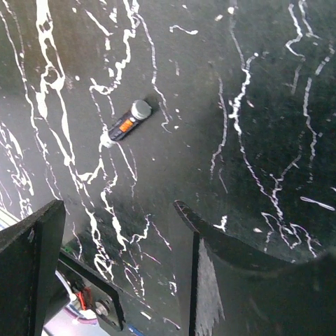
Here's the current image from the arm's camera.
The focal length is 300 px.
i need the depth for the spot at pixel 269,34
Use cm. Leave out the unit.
11.3
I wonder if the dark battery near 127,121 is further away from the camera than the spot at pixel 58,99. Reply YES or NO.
NO.
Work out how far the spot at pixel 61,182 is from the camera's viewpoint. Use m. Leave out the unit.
0.268
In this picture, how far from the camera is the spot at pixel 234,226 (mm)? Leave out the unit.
167
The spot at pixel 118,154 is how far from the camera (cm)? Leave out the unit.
19.8
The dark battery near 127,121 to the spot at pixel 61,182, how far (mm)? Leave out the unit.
135
